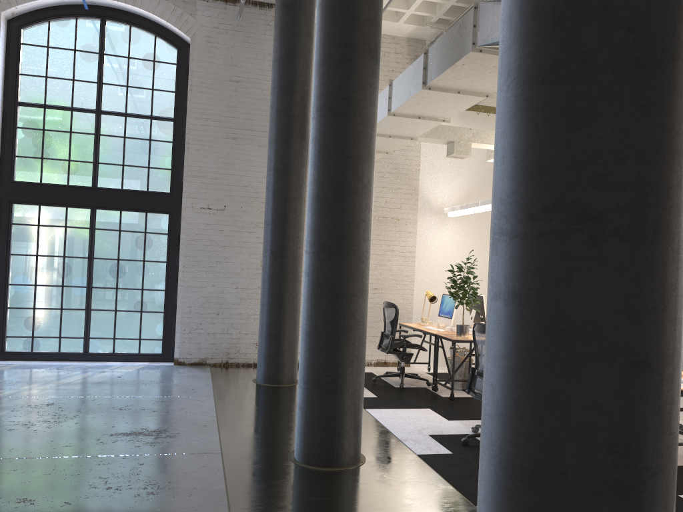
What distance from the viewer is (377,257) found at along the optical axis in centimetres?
926

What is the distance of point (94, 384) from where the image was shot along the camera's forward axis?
6.99 metres

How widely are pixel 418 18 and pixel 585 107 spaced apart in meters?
8.13

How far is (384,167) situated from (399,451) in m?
5.31

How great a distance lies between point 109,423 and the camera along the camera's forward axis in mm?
5372

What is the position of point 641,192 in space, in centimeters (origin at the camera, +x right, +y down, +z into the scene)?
(74, -18, 147)

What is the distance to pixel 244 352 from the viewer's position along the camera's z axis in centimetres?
877

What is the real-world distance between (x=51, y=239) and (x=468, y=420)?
20.5ft

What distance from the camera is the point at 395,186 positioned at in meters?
9.32

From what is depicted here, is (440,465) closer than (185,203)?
Yes

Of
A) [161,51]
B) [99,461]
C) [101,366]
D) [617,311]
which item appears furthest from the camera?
[161,51]

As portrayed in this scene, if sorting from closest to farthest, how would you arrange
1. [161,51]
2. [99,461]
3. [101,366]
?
1. [99,461]
2. [101,366]
3. [161,51]

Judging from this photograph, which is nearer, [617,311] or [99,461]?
[617,311]

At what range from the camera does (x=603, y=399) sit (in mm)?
1466

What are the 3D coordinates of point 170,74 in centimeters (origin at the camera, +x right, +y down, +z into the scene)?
(-255, -284, 880)

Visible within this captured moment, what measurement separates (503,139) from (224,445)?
3971 mm

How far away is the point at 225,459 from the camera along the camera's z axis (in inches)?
179

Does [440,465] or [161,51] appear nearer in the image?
[440,465]

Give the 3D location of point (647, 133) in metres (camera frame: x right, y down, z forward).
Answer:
(0.76, -0.33, 1.47)

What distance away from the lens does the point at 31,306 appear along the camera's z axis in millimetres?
8375

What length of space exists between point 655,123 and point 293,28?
6712 mm

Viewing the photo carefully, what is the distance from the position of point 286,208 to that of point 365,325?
3215mm

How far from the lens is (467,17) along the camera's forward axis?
4032 millimetres
